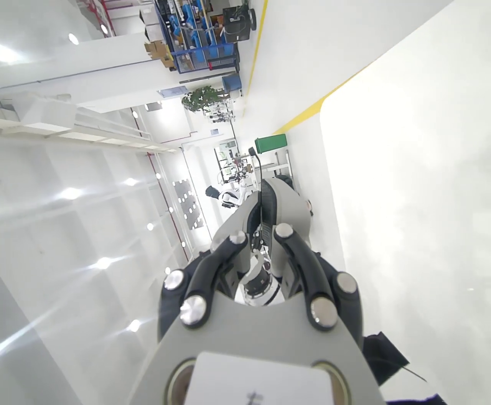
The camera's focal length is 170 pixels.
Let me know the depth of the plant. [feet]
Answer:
Its depth is about 17.0 ft.
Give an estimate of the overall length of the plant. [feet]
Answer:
My estimate is 4.0 ft.
